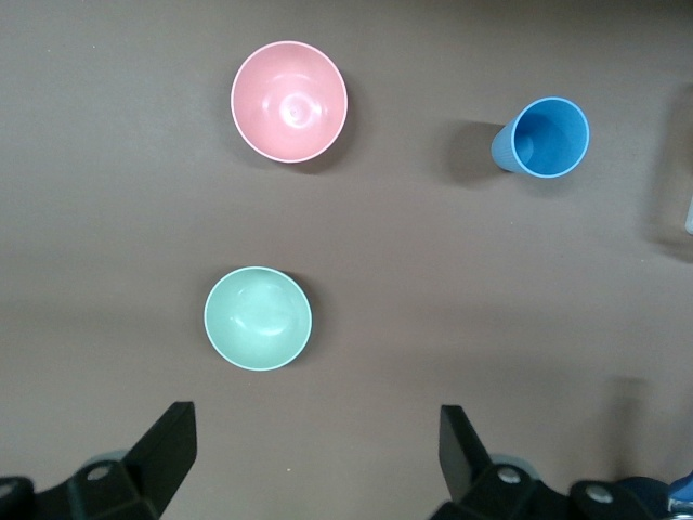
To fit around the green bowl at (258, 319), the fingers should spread fourteen centimetres.
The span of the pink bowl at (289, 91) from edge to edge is fourteen centimetres.
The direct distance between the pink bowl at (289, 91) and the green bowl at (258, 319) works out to thirty centimetres.
